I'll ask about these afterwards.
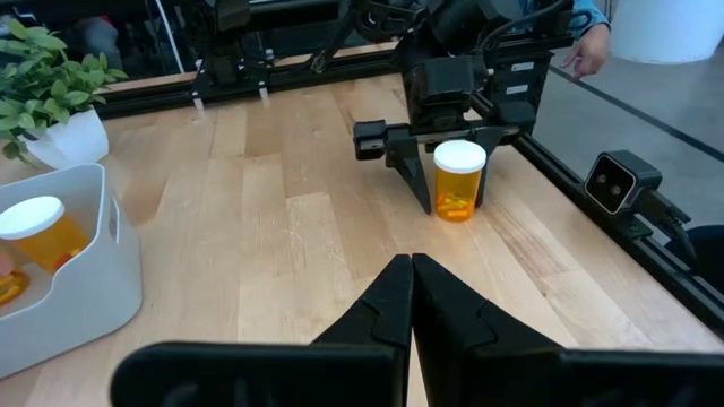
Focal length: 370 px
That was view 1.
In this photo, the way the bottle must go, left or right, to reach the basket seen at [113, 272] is left.
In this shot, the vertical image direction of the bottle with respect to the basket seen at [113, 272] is up.
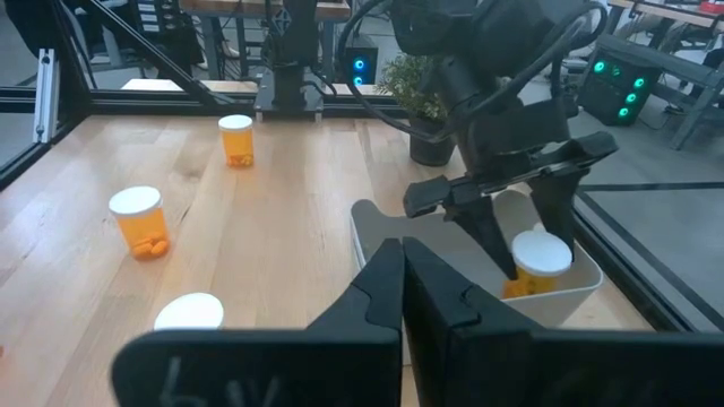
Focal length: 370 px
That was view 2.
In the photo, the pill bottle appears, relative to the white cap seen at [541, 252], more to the left.
